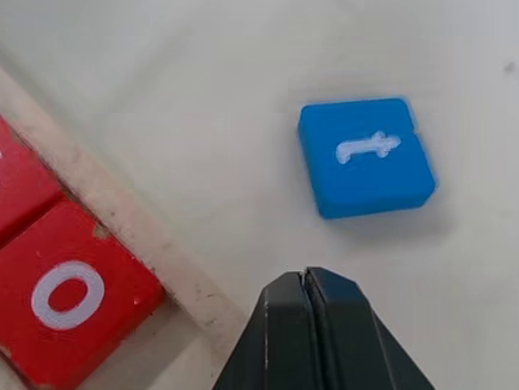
Input: Can you tell how far the red block at (60,295) is from the camera (inches)?
Output: The depth is 4.2 inches.
Input: What's the minimum gripper opening that fits around the red block at (60,295) (inches)?
Output: Somewhere near 1.3 inches.
Input: From the blue block at (363,150), how far is the red block at (60,295) (inches)?
Output: Close to 3.5 inches.
Input: how wide would u say the blue block at (363,150) is
(in inches)
Output: Probably around 1.3 inches.
Input: Say the depth of the blue block at (363,150). (in inches)
Output: Close to 5.3 inches.
